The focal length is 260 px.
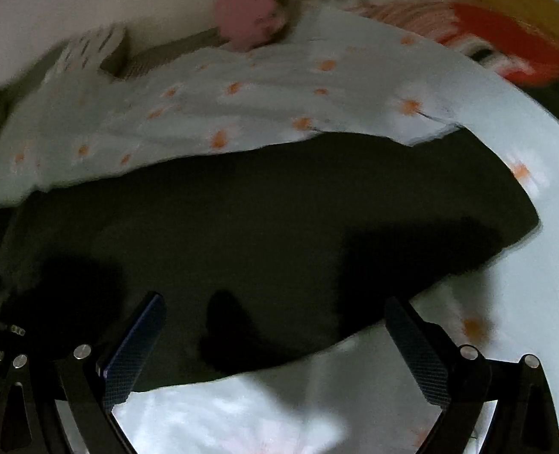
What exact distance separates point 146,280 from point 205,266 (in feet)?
0.16

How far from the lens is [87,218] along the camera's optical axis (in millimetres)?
209

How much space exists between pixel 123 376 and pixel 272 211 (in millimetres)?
141

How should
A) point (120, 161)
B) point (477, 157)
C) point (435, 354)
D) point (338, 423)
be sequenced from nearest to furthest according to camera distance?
point (435, 354)
point (338, 423)
point (477, 157)
point (120, 161)

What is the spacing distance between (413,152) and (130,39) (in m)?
1.02

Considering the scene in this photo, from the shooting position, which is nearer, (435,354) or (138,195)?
(435,354)

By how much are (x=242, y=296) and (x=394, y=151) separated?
163 mm

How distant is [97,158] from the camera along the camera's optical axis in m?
0.33

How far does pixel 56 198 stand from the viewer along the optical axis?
0.752ft

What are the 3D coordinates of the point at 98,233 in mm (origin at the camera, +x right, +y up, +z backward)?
(-165, -6, -198)

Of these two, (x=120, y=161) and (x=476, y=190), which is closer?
(x=476, y=190)

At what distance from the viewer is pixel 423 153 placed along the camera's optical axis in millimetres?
189

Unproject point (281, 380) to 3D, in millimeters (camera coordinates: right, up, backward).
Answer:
(2, -95, -143)

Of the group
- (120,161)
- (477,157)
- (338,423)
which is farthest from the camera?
(120,161)

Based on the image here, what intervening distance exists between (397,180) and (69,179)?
444 millimetres

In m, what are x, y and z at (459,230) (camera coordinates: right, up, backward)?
(0.131, -0.003, -0.158)

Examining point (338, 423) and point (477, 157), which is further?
point (477, 157)

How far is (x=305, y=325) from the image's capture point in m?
0.15

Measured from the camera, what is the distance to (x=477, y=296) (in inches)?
5.65

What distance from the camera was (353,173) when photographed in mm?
189

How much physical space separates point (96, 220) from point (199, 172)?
0.11 m

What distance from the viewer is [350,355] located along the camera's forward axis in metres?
0.14

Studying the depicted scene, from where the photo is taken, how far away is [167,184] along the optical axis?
21.8 centimetres
